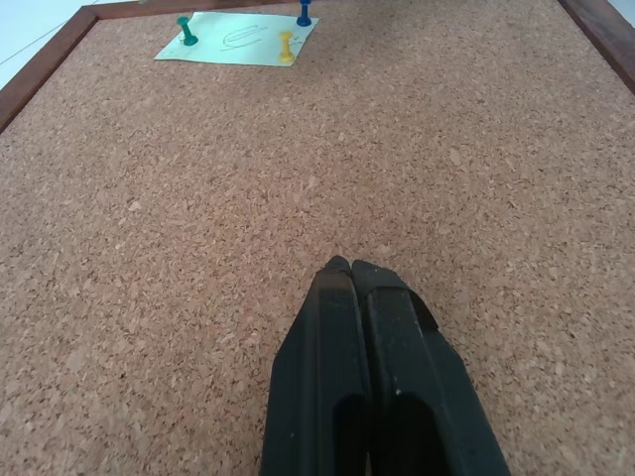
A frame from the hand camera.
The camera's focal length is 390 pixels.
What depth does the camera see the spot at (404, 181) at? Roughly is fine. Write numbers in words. Thirteen centimetres.
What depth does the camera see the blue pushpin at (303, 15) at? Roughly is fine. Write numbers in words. Twenty centimetres.
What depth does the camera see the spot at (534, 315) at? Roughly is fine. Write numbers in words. Ten centimetres.
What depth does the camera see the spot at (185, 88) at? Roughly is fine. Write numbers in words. Eighteen centimetres.
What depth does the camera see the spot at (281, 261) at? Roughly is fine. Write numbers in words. Eleven centimetres.
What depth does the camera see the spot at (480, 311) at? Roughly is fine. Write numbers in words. Ten centimetres.
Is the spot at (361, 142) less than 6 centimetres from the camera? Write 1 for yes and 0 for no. 0
